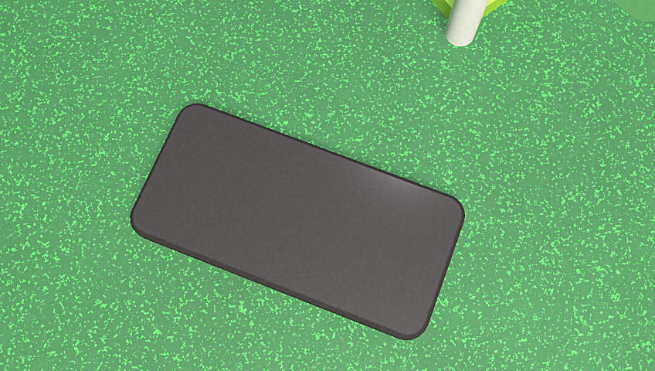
Q: How far apart, point to point, are pixel (171, 188) and the phone located at (300, 220) in cm?
A: My estimate is 6.2 centimetres.
Q: Tell me how far into the scene pixel (385, 224) sits, measured from the camera. Measure in cm.
A: I'd say 33.0 centimetres.
Q: Estimate the real-world distance between pixel (383, 258) and pixel (429, 248). Measure in cm.
A: Best guess: 2.1 centimetres.
Q: what depth is the phone located at (300, 220) at
Measure in cm.
A: Approximately 33.0 centimetres.
